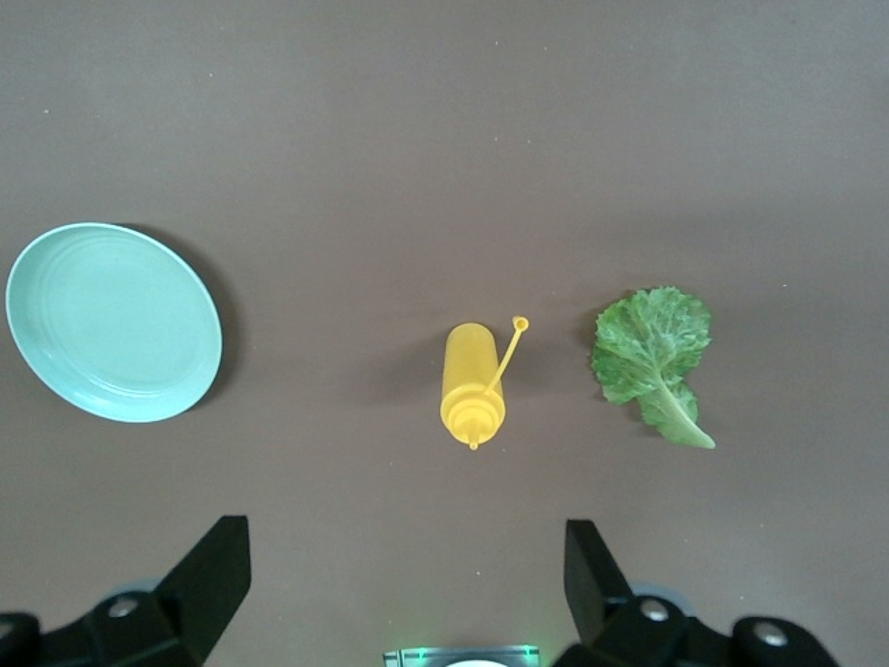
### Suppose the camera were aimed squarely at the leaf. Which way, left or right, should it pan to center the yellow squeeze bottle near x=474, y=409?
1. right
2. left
2.

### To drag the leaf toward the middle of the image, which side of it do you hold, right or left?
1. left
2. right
1.

